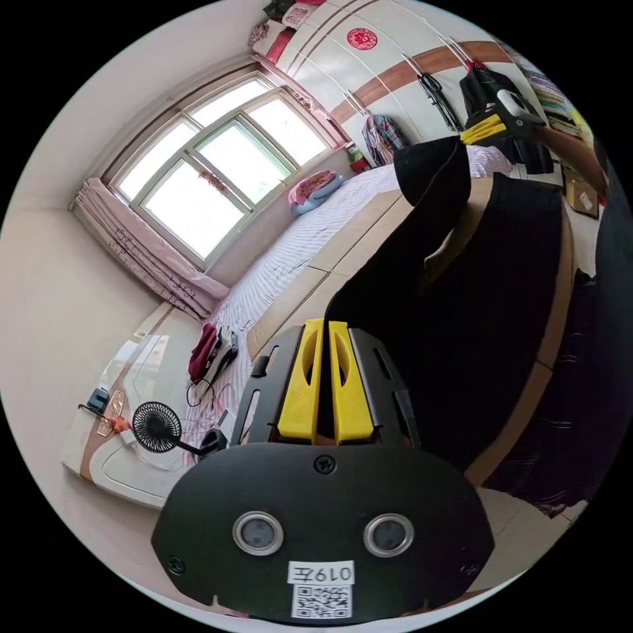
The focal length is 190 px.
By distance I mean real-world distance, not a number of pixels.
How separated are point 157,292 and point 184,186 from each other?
62.49 inches

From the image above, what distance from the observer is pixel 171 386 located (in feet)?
3.715

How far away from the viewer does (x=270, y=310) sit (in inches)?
40.19

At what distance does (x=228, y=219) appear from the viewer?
2356 mm

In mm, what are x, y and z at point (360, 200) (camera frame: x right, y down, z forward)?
(315, -943, 1253)

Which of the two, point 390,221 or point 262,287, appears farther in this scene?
point 262,287

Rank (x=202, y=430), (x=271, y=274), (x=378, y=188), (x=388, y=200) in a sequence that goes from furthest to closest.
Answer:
(x=271, y=274) → (x=378, y=188) → (x=388, y=200) → (x=202, y=430)

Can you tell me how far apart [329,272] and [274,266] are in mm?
936

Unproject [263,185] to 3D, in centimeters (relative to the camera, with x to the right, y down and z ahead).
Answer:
(-87.6, -211.7, 236.5)

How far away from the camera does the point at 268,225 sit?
2343 millimetres

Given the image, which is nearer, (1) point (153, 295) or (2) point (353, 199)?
(2) point (353, 199)

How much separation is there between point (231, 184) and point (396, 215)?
2.665 m

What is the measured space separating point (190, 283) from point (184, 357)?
105.0cm

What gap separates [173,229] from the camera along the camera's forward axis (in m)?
2.028

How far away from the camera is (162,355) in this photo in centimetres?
128.4

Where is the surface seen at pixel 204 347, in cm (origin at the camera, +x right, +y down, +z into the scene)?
(-67.7, 14.9, 96.1)

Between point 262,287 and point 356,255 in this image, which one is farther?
point 262,287

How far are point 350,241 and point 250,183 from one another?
8.248ft

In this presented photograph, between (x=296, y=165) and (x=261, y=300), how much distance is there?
2.638 m

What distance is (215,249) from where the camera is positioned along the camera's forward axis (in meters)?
2.355

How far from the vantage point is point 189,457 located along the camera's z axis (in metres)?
0.622

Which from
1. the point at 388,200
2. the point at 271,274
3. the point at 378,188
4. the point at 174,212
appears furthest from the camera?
the point at 174,212

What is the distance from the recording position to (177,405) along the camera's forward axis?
1.033 meters
